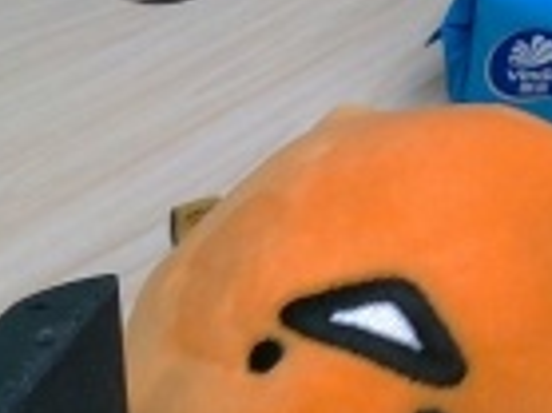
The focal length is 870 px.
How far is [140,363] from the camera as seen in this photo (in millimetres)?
130

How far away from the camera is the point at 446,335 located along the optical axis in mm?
120

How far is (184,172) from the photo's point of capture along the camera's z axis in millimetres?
331

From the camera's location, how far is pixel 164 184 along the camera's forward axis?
0.33 metres

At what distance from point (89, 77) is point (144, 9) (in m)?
0.06

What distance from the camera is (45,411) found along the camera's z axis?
0.252 ft

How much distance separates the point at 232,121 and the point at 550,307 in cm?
24.4

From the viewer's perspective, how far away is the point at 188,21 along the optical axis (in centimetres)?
42.6

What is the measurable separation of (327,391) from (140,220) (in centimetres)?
20.1

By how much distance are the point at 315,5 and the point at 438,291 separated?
327 mm

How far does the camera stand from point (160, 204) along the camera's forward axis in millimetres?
316

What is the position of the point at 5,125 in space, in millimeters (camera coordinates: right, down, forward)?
(-108, -32, 364)

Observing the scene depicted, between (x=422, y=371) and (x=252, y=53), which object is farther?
(x=252, y=53)

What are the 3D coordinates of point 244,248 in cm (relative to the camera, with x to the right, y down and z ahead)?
(-0.5, 0.7, 14.0)

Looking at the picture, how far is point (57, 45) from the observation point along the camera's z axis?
41.4 cm

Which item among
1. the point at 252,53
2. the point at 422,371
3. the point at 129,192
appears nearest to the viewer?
the point at 422,371

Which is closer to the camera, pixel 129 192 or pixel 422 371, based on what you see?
pixel 422 371

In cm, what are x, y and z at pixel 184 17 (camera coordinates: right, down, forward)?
(-4.3, -9.0, 42.8)

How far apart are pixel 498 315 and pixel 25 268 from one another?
20.7cm

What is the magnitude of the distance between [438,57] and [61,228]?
0.597ft

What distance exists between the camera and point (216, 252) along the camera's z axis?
138 millimetres

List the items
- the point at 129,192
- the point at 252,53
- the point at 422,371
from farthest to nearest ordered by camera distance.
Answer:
the point at 252,53, the point at 129,192, the point at 422,371

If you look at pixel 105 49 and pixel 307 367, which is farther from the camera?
pixel 105 49
